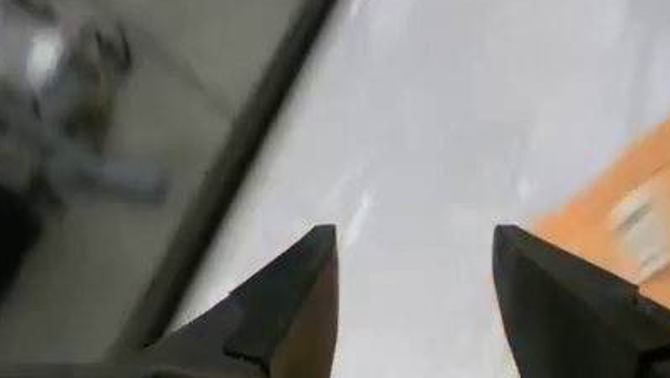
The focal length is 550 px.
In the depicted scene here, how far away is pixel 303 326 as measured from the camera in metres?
0.07

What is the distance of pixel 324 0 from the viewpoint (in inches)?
17.02

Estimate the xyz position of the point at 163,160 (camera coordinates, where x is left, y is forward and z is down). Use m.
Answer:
(0.640, 2.094, -0.110)

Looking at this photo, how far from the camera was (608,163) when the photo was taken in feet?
0.81

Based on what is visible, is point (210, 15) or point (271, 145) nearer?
point (271, 145)

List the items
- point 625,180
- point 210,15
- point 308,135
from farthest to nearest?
point 210,15, point 308,135, point 625,180

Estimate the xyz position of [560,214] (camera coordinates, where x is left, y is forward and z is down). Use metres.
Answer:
(-0.105, 0.246, 0.012)

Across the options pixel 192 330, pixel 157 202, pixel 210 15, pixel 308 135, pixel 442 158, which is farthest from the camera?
pixel 210 15

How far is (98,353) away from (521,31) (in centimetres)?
172.5

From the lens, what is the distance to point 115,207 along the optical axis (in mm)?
2090

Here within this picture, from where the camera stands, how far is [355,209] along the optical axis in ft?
1.03

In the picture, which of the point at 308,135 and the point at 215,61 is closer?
the point at 308,135

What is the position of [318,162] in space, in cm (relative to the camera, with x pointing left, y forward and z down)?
(1.0, 35.0, -1.8)

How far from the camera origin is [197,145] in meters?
2.03

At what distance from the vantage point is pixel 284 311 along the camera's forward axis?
7.0cm

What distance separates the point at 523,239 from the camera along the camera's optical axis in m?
0.10

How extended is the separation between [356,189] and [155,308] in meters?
0.14

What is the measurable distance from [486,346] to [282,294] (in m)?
0.18

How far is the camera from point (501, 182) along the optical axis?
272 mm

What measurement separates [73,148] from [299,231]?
214.2 centimetres

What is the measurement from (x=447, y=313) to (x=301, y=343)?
194mm

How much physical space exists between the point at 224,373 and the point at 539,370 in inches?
2.35

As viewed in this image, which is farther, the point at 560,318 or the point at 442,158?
the point at 442,158
